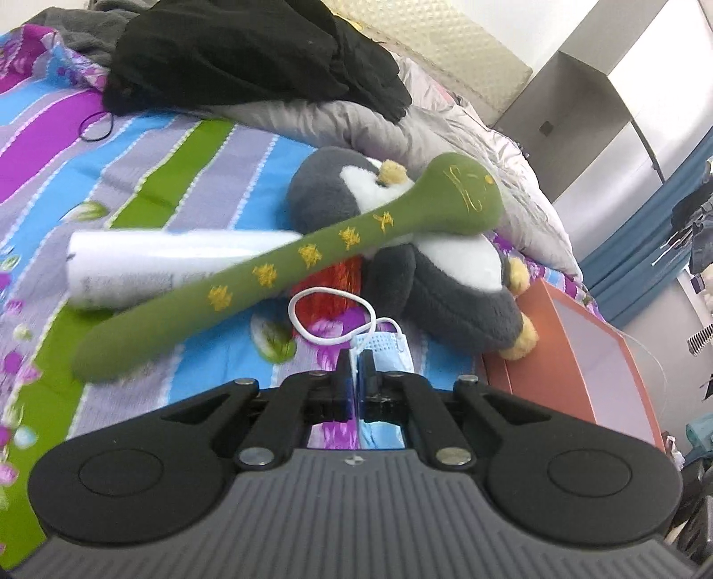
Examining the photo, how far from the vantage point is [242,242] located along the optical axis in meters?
0.24

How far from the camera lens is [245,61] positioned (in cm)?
34.7

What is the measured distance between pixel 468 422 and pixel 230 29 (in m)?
0.47

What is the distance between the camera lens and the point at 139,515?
3.6 cm

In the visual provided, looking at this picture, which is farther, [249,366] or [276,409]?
[249,366]

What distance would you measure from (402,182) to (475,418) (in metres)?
0.28

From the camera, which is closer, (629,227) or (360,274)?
(360,274)

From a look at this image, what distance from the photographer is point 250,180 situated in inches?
14.37

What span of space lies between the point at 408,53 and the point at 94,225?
5.687ft

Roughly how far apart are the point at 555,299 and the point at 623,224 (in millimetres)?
2239

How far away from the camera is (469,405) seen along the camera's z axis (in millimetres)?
83

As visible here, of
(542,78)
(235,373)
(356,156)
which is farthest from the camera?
(542,78)

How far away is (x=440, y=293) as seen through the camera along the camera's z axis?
1.034ft

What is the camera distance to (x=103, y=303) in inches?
7.17

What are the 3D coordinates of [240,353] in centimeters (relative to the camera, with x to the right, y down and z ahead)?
(-8.9, 5.7, 24.3)

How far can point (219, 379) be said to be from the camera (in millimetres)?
221

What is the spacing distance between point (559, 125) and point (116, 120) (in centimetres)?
231.4

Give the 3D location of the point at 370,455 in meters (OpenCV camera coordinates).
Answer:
(0.003, 0.035, 0.060)

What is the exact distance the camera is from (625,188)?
158.3cm

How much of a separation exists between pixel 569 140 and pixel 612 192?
434 mm

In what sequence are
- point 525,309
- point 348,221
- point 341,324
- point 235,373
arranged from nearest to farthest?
point 235,373 < point 348,221 < point 341,324 < point 525,309

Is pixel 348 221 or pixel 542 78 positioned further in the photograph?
pixel 542 78

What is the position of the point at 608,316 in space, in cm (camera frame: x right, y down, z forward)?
(176.6, 26.1, 183.4)
